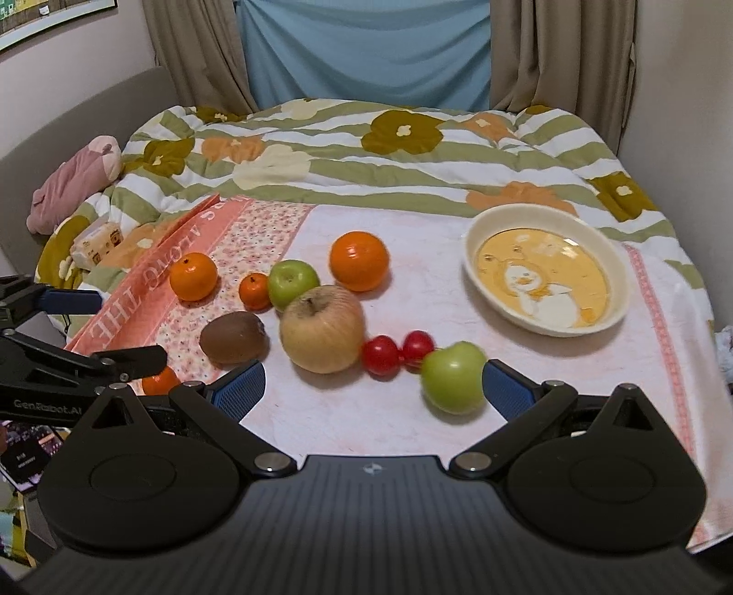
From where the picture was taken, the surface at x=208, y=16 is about 104.3 cm away.
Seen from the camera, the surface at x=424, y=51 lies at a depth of 126.0 cm.
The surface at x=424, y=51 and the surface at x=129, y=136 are 132.7 cm apart.
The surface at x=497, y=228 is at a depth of 39.7 cm.
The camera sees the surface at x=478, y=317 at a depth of 32.4 cm.
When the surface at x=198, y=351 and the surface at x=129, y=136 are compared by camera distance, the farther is the surface at x=129, y=136.
